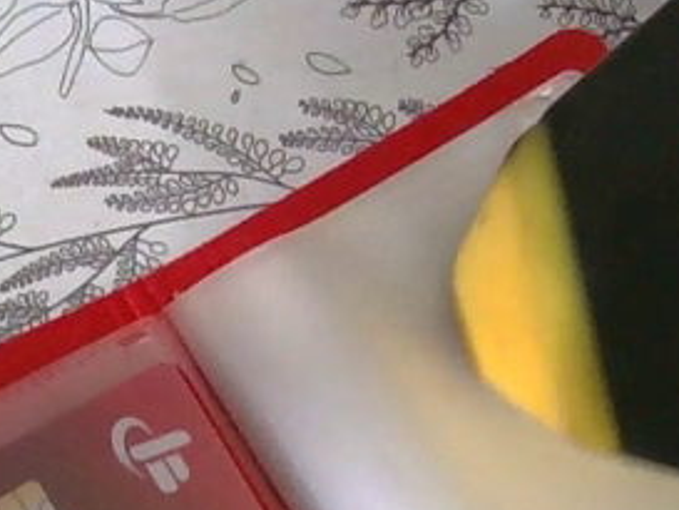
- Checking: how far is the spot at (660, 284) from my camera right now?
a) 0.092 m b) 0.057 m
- a
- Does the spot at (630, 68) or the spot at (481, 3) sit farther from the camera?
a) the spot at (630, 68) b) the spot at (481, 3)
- b
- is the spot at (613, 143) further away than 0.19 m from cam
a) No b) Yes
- a
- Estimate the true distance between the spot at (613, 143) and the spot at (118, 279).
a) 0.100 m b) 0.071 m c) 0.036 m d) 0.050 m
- b
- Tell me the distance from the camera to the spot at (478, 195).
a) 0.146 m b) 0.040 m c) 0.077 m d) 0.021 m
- a
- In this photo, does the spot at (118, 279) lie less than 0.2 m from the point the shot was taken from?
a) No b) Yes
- b
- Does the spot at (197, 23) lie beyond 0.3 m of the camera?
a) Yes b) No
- b
